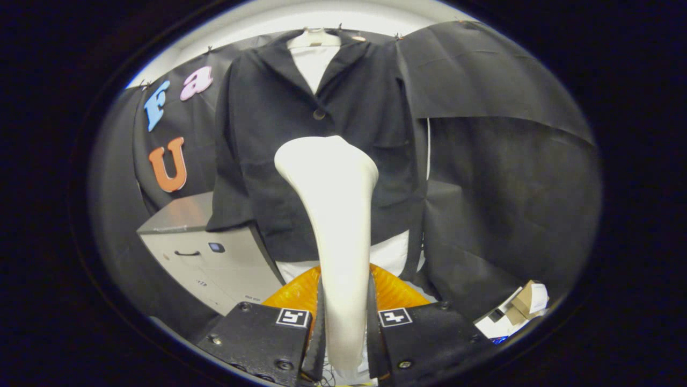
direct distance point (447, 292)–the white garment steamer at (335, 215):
127.2 cm.
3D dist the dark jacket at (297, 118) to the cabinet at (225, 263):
42.1 cm.
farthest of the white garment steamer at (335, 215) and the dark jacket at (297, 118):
The dark jacket.
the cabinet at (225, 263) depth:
32.2 cm.
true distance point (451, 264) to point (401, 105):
104.6 cm.
